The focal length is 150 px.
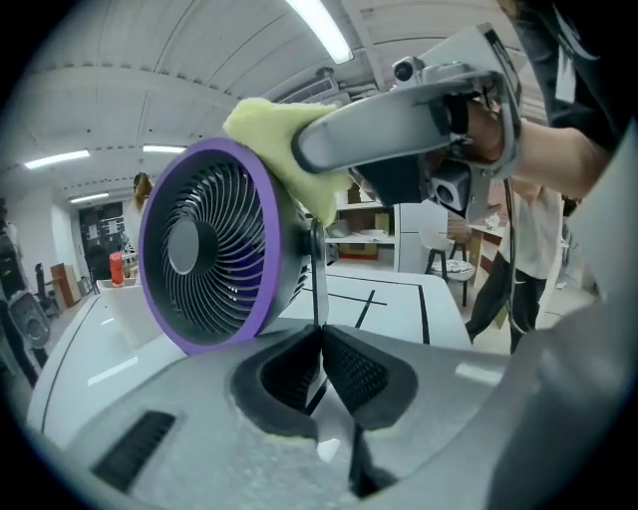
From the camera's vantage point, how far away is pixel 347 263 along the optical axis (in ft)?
8.120

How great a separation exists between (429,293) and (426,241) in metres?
1.299

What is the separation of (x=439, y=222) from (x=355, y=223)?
4.293 feet

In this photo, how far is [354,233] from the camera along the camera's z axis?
2208 millimetres

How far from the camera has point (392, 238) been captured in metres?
1.715

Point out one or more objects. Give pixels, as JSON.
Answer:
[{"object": "thin grey upright strip", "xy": [317, 269]}]

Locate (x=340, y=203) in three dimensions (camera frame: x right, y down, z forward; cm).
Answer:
(27.8, -62.5, 191.5)

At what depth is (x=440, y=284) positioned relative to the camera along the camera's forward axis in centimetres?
24.9

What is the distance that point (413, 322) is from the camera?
17.5 cm

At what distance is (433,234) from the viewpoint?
138.0cm

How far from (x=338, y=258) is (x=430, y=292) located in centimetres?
248.1

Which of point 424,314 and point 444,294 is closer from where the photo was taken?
point 424,314

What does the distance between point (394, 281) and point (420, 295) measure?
0.206 feet

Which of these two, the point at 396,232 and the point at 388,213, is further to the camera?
the point at 388,213

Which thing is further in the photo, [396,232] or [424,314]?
[396,232]

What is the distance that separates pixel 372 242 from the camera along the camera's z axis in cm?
172.2

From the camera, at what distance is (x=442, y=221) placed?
4.505 feet

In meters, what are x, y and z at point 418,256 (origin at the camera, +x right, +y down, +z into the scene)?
(1.149, 0.062, 1.569)
